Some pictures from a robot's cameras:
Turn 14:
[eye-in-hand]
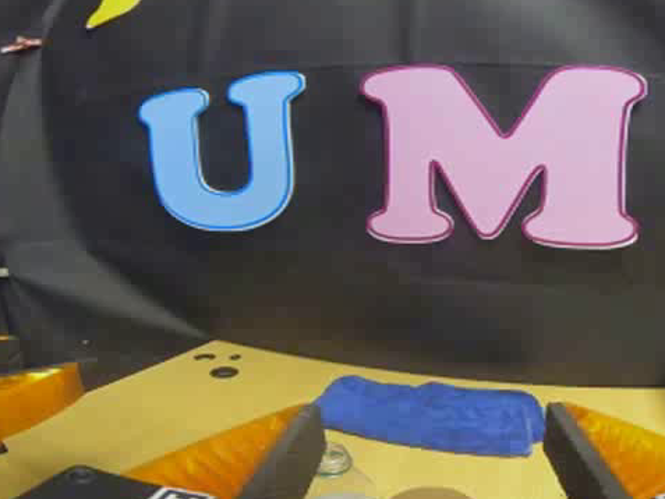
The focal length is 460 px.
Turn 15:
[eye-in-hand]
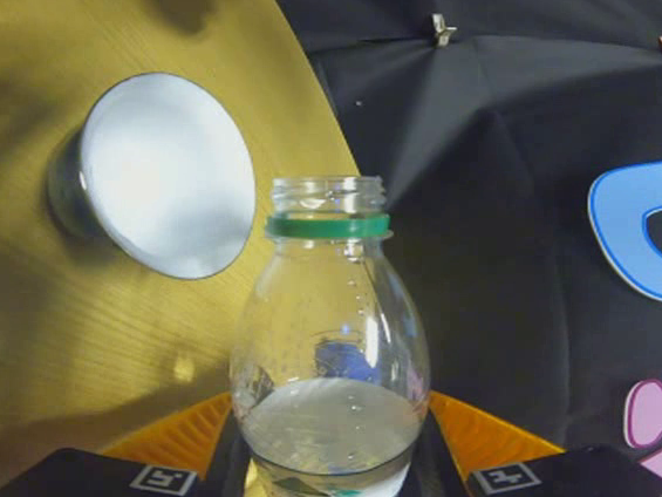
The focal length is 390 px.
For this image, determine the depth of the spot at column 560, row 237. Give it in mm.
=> That's 459mm.
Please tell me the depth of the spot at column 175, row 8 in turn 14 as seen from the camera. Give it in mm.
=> 728mm.
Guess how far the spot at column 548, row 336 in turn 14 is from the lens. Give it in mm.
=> Its depth is about 623mm.
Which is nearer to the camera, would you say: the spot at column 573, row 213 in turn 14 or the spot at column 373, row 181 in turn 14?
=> Looks like the spot at column 573, row 213 in turn 14.
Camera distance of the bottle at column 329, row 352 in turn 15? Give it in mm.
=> Around 96mm.
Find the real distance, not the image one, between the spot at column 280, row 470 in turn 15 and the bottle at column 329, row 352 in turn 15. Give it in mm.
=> Around 53mm.
